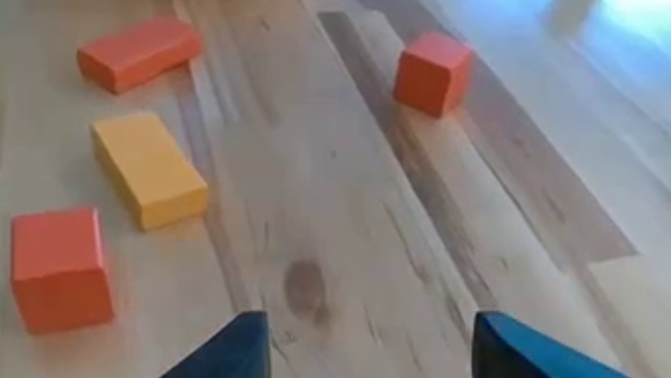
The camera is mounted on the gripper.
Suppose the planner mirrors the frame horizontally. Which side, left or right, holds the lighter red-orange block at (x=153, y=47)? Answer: Right
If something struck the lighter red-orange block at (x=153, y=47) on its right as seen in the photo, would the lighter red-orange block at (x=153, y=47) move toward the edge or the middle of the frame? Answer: The edge
